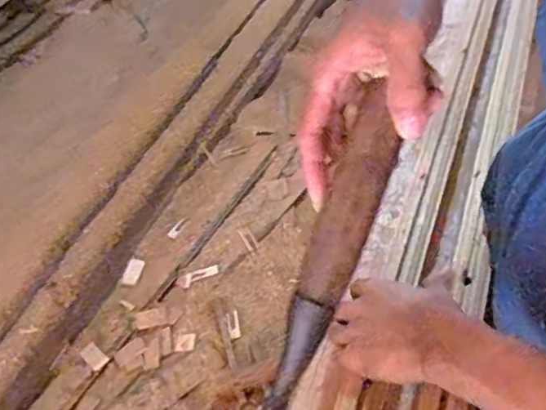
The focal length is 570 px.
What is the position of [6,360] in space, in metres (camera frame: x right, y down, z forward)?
(-0.561, 0.328, 1.205)

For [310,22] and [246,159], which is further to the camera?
[310,22]

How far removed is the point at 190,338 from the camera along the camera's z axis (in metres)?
1.285

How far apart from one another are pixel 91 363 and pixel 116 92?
0.730m

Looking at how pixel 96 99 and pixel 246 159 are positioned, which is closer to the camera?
pixel 96 99

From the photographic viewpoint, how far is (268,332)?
1.275 m

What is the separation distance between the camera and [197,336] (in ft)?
4.216

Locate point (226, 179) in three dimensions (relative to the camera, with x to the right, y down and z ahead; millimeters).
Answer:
(-133, -74, 1640)

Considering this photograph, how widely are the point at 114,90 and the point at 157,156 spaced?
0.228 metres

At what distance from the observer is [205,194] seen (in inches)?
62.34

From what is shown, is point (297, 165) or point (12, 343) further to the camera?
point (297, 165)

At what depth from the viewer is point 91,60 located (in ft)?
4.799

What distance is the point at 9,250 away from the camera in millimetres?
1487

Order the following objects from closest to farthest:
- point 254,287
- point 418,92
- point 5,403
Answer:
point 418,92, point 5,403, point 254,287

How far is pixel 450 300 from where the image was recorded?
1.523 ft

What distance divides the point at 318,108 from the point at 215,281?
1.074 meters

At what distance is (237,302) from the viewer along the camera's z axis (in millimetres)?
1346

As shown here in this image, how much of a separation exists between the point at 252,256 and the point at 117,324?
0.364m

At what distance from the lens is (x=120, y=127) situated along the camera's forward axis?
1.584 meters

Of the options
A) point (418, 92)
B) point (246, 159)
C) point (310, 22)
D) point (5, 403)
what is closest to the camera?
point (418, 92)

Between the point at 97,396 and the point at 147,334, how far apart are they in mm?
167

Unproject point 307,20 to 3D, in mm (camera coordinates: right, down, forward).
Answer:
(128, -693, 2148)

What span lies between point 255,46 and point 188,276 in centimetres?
86.1
